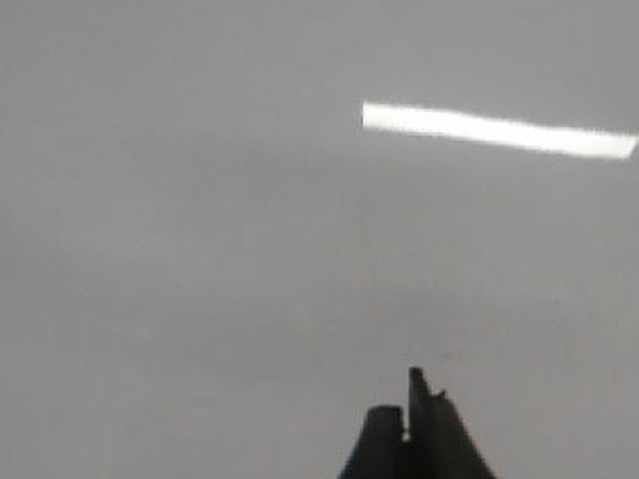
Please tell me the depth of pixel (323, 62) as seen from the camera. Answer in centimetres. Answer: approximately 35.8 cm
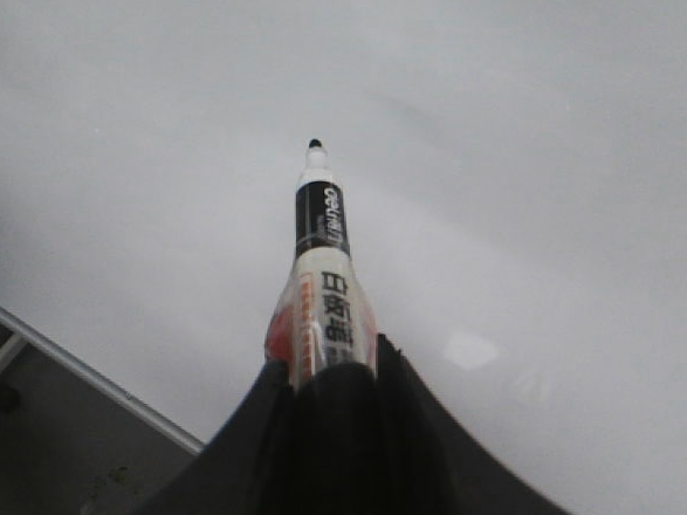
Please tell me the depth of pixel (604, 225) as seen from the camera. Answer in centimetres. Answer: approximately 24.7 cm
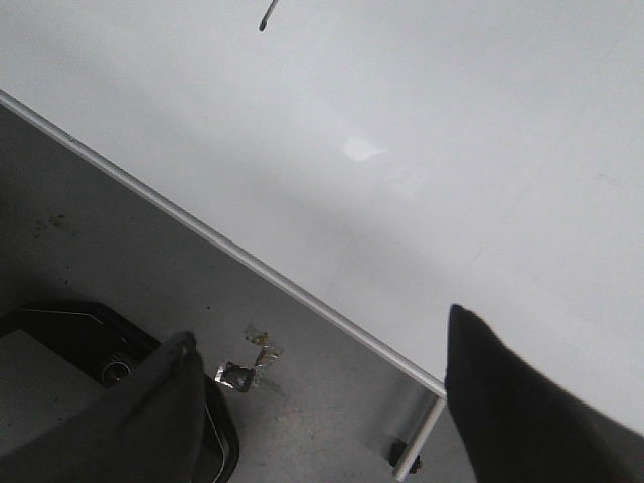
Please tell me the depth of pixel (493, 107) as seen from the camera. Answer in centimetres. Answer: approximately 29.0 cm
